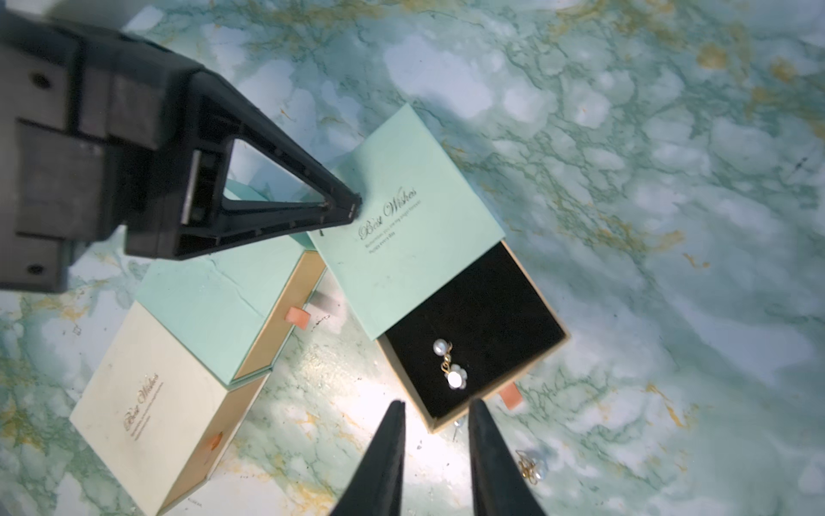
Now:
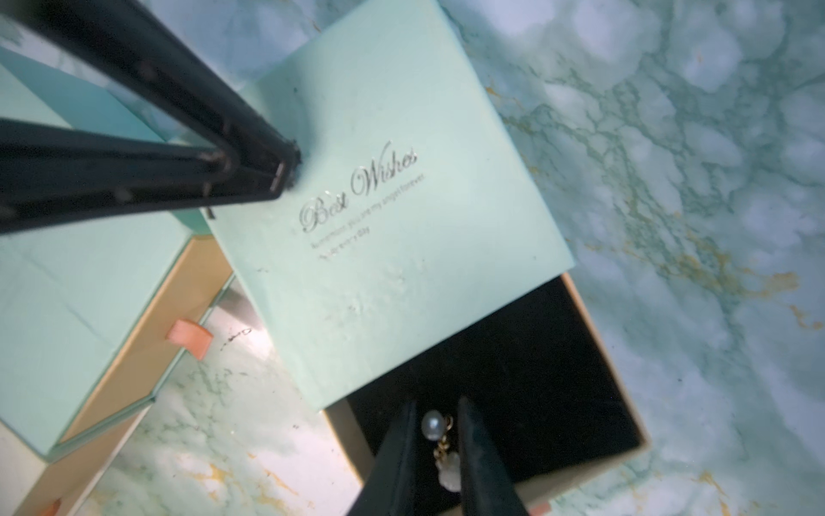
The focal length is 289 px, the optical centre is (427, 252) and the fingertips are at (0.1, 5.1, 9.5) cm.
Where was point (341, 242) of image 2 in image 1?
[381, 241]
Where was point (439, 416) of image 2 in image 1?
[444, 341]
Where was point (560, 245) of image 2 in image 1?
[495, 226]
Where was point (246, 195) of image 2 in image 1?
[338, 221]
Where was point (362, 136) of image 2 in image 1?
[388, 187]
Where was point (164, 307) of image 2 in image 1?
[288, 295]
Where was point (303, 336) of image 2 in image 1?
[362, 296]
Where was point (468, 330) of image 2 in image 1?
[453, 282]
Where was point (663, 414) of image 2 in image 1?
[608, 341]
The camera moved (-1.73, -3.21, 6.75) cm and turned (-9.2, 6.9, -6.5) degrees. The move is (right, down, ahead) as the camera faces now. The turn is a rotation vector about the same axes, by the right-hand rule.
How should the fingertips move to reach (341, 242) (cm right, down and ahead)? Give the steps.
Match in image 1: (381, 241)
Lens distortion: small
Corrected for the turn = (381, 241) rotated by (9.2, -6.9, 6.5) degrees = (347, 185)
Shift in y = 185 - 242 = -57 px
Pixels from centre = 185 - 252 = -67 px
Depth = (focal length * move down - pixels from centre * move ahead) / shift = (289 * (-3.21) - (-67) * 6.75) / (-57) = (-927.69 - (-452.25)) / (-57) = -475.44 / (-57) = 8.3 cm
Right of the camera = (x - centre x) * depth / focal length = (341 - 427) * 8.3 / 289 = -2.5 cm
Down from the camera = (y - centre y) * depth / focal length = (242 - 252) * 8.3 / 289 = -0.3 cm
Offset = (right, down, depth) - fingertips = (-2.5, -0.3, 8.3) - (0.1, 5.1, 9.5) = (-2.6, -5.4, -1.2) cm
Between the fingers? no
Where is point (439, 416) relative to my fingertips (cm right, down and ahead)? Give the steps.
Match in image 1: (444, 341)
Lens distortion: small
Corrected for the turn = (444, 341) rotated by (9.2, -6.9, 6.5) degrees = (402, 292)
Shift in y = 292 - 416 = -124 px
Pixels from centre = 292 - 252 = 40 px
Depth = (focal length * move down - pixels from centre * move ahead) / shift = (289 * (-3.21) - 40 * 6.75) / (-124) = (-927.69 - 270) / (-124) = -1197.69 / (-124) = 9.7 cm
Right of the camera ~ 0.4 cm
Down from the camera ~ 5.1 cm
Offset = (right, down, depth) - fingertips = (0.4, 5.1, 9.7) - (0.1, 5.1, 9.5) = (0.3, 0.0, 0.2) cm
Between the fingers? yes
